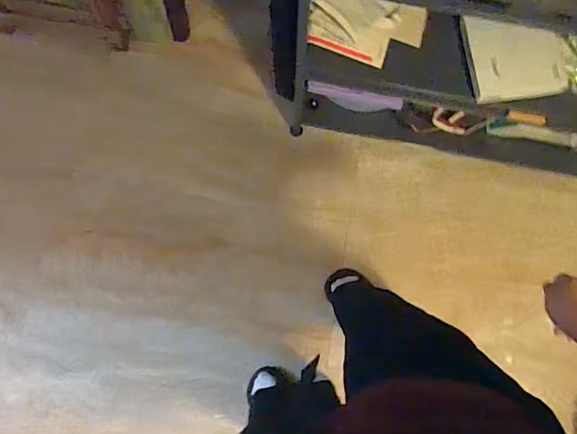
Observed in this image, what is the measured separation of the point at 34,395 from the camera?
4.318 feet

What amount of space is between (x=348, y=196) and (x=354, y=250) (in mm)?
164

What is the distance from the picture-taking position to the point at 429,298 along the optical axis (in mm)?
1434

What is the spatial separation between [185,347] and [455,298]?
2.674 ft

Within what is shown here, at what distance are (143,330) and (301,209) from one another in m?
0.552

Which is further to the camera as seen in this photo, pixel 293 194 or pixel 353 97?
pixel 293 194

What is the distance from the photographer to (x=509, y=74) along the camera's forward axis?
0.906 m

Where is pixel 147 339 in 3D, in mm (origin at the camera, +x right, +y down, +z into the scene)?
(-387, 332, 1321)

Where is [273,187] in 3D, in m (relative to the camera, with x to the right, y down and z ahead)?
(-0.045, -0.091, 1.390)

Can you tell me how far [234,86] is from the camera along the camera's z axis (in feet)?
4.741

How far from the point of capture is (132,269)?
4.439ft

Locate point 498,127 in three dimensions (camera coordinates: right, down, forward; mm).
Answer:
(563, -240, 1179)

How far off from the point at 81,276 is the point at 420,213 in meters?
1.024

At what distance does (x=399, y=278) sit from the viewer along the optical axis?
144.0 centimetres

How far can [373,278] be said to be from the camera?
133.6 centimetres

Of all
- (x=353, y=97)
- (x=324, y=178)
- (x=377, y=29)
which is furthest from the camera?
(x=324, y=178)

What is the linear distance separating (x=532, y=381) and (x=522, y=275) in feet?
0.986

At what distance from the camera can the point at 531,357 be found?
134.8cm

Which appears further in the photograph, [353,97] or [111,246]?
[111,246]

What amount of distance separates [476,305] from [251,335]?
27.18 inches

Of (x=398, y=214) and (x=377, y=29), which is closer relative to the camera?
(x=377, y=29)

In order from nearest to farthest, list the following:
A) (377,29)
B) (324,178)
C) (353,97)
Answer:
(377,29) → (353,97) → (324,178)

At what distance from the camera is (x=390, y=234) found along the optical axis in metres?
1.442
